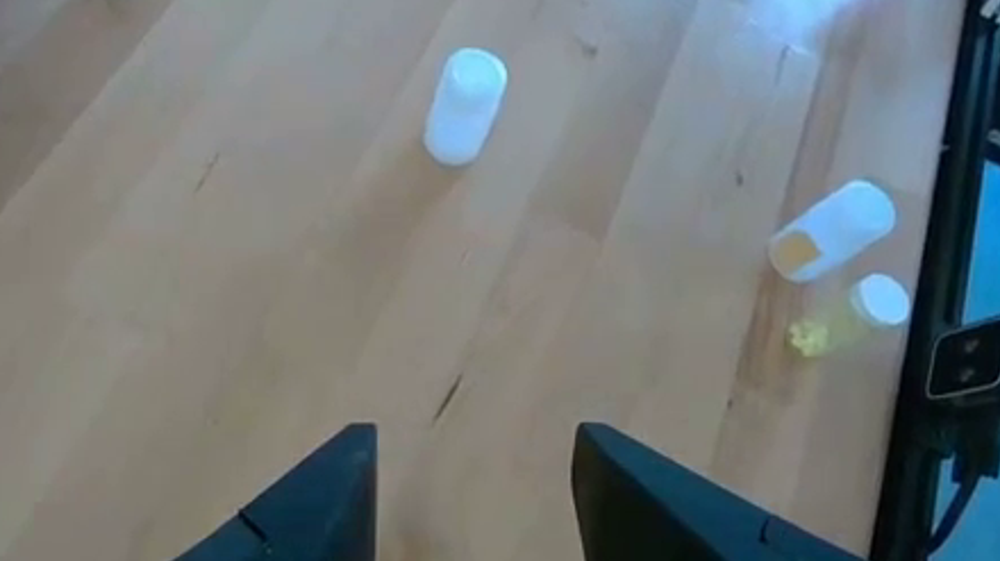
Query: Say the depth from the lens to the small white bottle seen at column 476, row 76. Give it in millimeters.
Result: ~364 millimeters
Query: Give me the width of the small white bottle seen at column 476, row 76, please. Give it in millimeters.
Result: ~33 millimeters
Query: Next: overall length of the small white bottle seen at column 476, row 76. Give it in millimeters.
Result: ~66 millimeters
